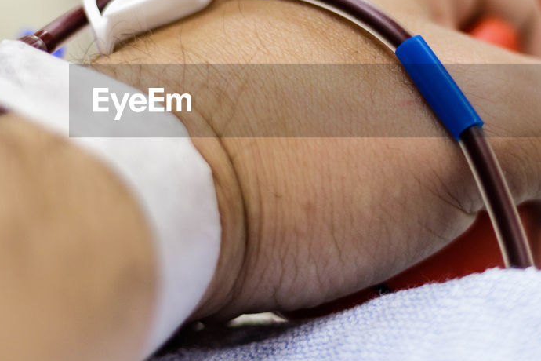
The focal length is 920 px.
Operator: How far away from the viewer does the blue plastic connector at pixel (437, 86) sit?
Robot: approx. 7.2 inches
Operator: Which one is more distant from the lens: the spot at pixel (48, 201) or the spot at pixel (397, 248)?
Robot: the spot at pixel (397, 248)
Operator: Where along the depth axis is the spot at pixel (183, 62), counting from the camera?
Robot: approx. 7.6 inches
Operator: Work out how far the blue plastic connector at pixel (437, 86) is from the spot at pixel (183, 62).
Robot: approx. 2.1 inches
